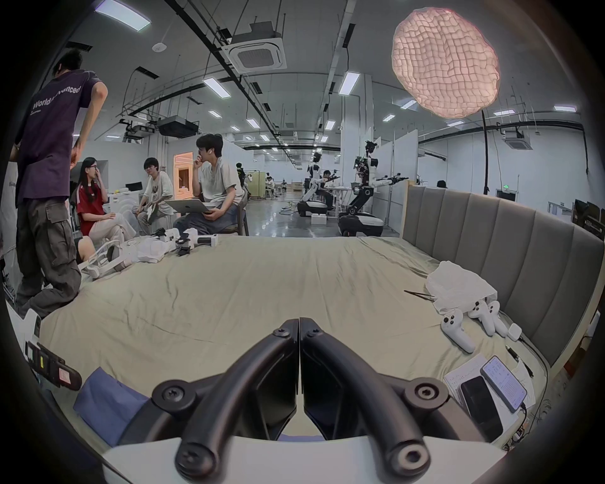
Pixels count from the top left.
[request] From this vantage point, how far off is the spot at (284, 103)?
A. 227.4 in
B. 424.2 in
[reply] A.
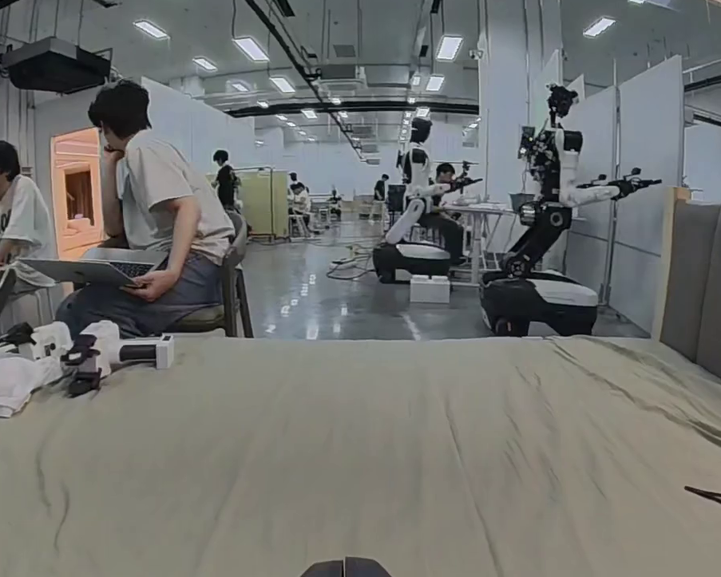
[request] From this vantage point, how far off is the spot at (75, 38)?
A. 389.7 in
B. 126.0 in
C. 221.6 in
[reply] C.
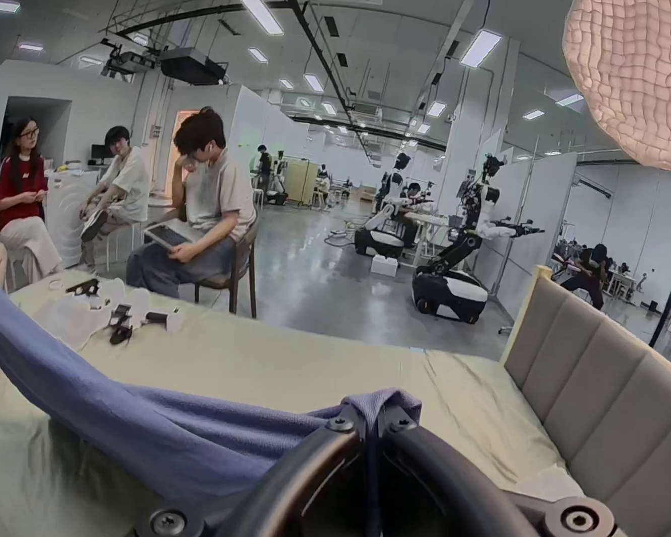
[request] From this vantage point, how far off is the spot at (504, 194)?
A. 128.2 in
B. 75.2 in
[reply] A.
